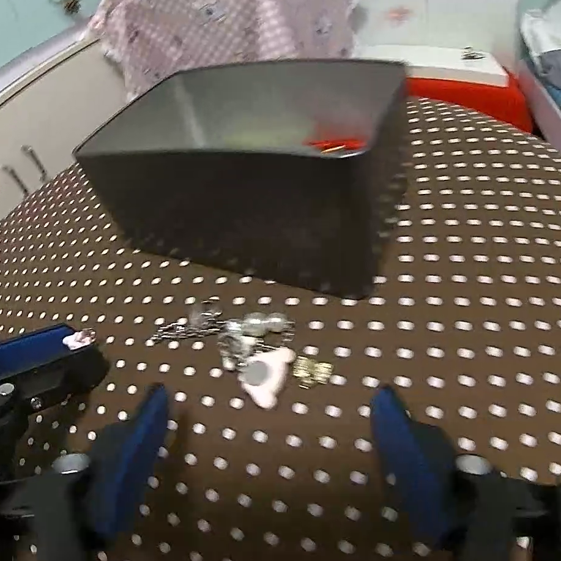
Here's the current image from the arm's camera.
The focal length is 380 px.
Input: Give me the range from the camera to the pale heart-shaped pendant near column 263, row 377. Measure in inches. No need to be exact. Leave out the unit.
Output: 5
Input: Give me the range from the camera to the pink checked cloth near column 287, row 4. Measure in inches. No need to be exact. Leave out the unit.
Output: 29
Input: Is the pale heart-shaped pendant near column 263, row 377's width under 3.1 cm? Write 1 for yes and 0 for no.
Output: 1
